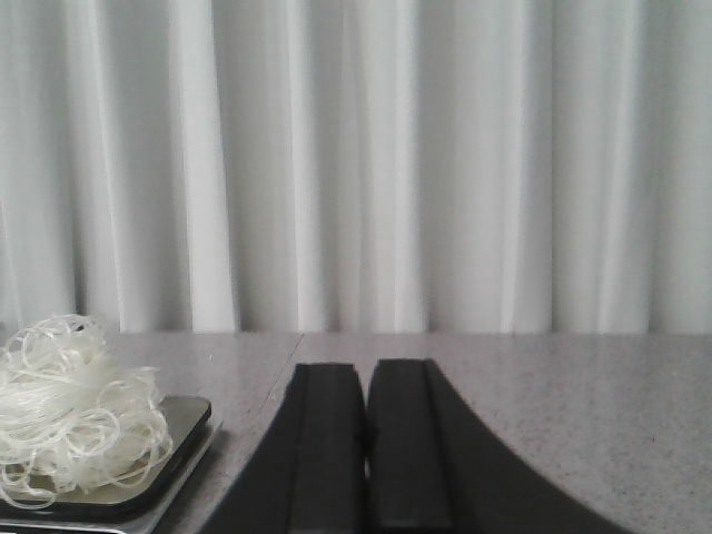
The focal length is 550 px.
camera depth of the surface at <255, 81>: 721 mm
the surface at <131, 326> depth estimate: 771 mm
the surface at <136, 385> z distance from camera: 386 mm
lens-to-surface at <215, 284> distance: 753 mm
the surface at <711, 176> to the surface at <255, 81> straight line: 585 mm
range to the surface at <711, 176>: 680 mm
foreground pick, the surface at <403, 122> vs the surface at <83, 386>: The surface at <83, 386>
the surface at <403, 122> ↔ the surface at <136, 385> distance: 449 mm
